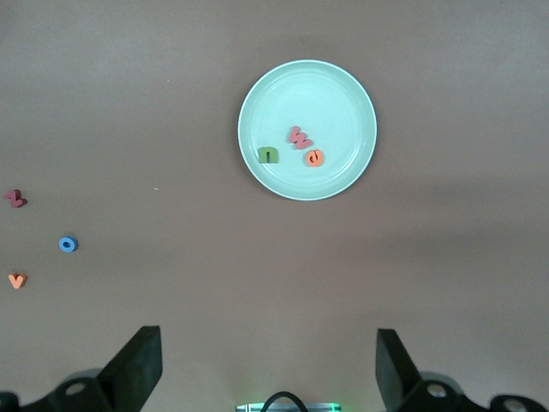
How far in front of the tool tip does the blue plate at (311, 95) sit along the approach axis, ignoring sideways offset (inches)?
15.2in more.

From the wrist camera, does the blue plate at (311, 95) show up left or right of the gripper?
Pretty sure it's right.

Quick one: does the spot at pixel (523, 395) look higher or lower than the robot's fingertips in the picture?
In the picture, the spot at pixel (523, 395) appears lower than the robot's fingertips.

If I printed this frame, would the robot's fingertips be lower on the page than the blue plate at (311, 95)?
Yes.

